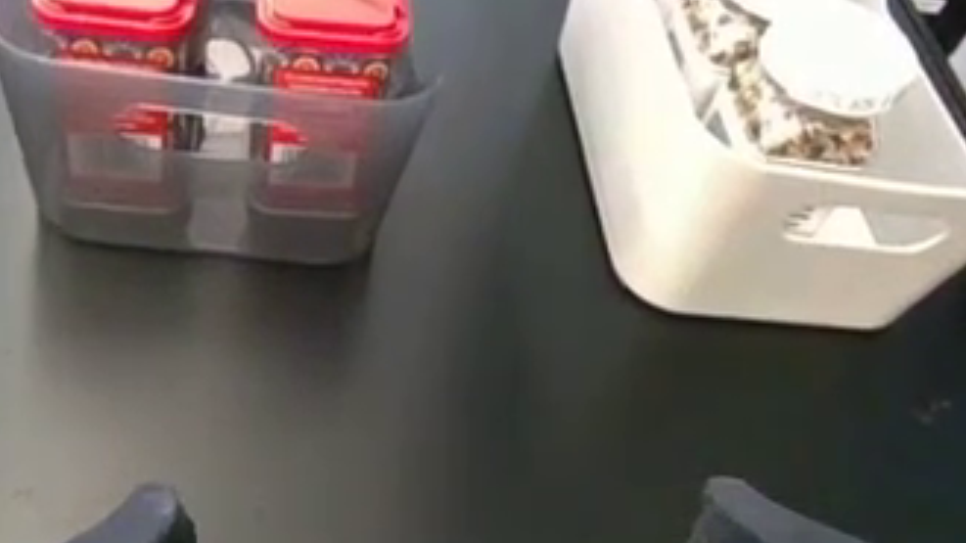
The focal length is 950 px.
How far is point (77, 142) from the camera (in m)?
0.295
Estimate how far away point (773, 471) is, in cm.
33.2
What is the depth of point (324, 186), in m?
0.314
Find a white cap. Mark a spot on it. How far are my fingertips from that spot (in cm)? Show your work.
Where the fingertips would meet: at (440, 534), depth ≈ 11.0 cm
White cap: at (835, 48), depth ≈ 29.2 cm
Forward = object depth − fingertip depth = 29.2 − 11.0 = 18.2 cm
Right of the fingertips ≈ 13.9 cm
Down from the fingertips ≈ -11.8 cm
Straight-line distance = √(forward² + right² + down²) = √(18.2² + 13.9² + (-11.8)²) = 25.8 cm
